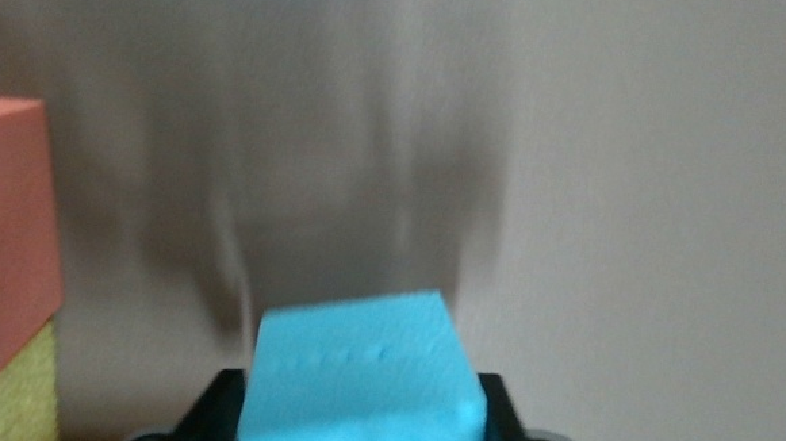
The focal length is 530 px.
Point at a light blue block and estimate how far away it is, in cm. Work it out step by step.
Pixel: (364, 417)
Opposite edges: (242, 411), (484, 411)
Size in pixels = 484 - 242 = 242 px
True size ≈ 5.8 cm
Distance from the camera = focal length * true size / size in pixels = 530 * 5.8 / 242 = 12.7 cm
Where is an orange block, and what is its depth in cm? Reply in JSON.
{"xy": [8, 273], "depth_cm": 13.0}
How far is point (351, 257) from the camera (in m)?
0.169
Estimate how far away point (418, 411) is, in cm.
12.3
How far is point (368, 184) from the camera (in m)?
0.162
